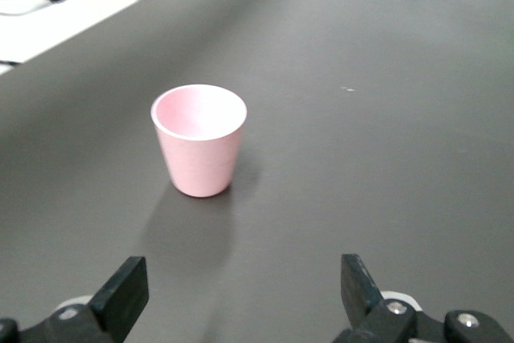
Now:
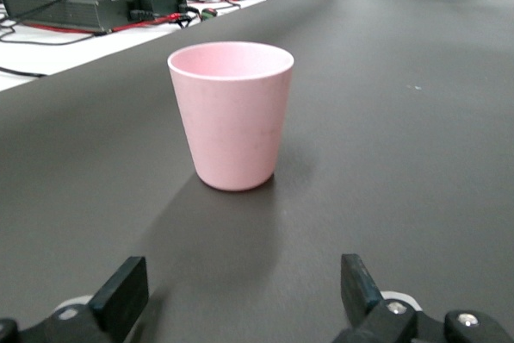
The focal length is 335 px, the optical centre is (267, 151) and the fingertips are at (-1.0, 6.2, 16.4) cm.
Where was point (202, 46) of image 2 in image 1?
[176, 94]
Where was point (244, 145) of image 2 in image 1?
[208, 172]
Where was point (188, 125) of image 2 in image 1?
[168, 158]
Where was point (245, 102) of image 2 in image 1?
[211, 151]
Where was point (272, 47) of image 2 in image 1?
[230, 93]
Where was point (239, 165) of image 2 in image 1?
[205, 183]
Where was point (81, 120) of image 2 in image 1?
[67, 125]
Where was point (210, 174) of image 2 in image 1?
[184, 187]
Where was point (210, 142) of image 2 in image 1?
[184, 171]
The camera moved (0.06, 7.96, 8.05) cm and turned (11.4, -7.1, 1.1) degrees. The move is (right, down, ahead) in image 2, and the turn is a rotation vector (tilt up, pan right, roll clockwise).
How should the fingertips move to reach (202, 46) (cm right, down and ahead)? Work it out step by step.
Same point in image 1: (176, 94)
Lens distortion: small
Without the rotation = (176, 94) rotated by (-11.4, 7.1, -1.1) degrees = (220, 163)
Parallax in y = 163 - 46 = 117 px
Pixels from centre = 163 - 151 = 12 px
Depth = (focal length · move down - pixels from centre · move ahead) / parallax = (335 · 7.96 - 12 · 8.05) / 117 = (2666.6 - 96.6) / 117 = 2570 / 117 = 22.0 cm
Right of the camera = (x - centre x) · depth / focal length = (202 - 267) · 22.0 / 335 = -4.3 cm
Down from the camera = (y - centre y) · depth / focal length = (46 - 151) · 22.0 / 335 = -6.9 cm
From the fingertips = (right, down, depth) - fingertips = (-4.3, -6.9, 22.0) - (-1.0, 6.2, 16.4) = (-3.3, -13.1, 5.6) cm
Between the fingers? no
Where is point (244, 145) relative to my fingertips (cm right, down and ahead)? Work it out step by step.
Same point in image 1: (208, 172)
Lens distortion: small
Without the rotation = (208, 172) rotated by (-11.4, 7.1, -1.1) degrees = (250, 241)
Parallax in y = 241 - 145 = 96 px
Pixels from centre = 241 - 151 = 90 px
Depth = (focal length · move down - pixels from centre · move ahead) / parallax = (335 · 7.96 - 90 · 8.05) / 96 = (2666.6 - 724.5) / 96 = 1942.1 / 96 = 20.2 cm
Right of the camera = (x - centre x) · depth / focal length = (244 - 267) · 20.2 / 335 = -1.4 cm
Down from the camera = (y - centre y) · depth / focal length = (145 - 151) · 20.2 / 335 = -0.4 cm
From the fingertips = (right, down, depth) - fingertips = (-1.4, -0.4, 20.2) - (-1.0, 6.2, 16.4) = (-0.4, -6.6, 3.8) cm
Between the fingers? no
